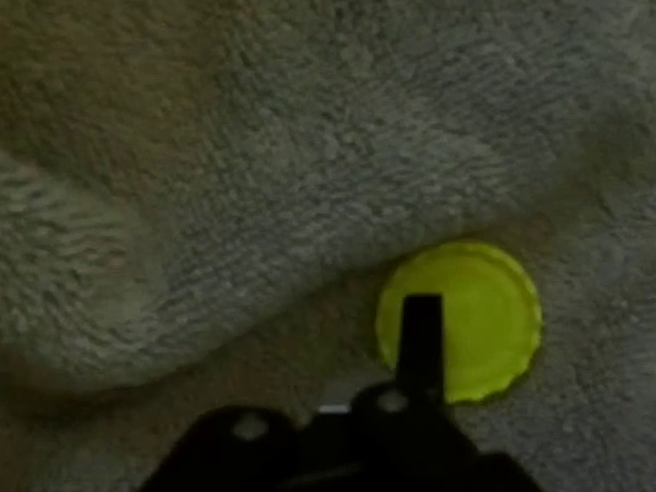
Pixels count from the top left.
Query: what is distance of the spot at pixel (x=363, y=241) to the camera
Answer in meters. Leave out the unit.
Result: 0.155
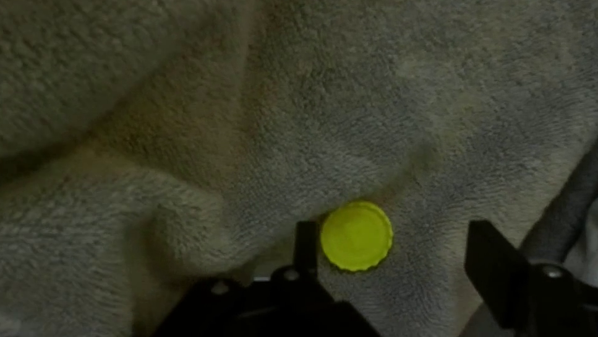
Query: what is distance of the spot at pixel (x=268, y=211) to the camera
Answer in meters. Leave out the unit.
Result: 0.171
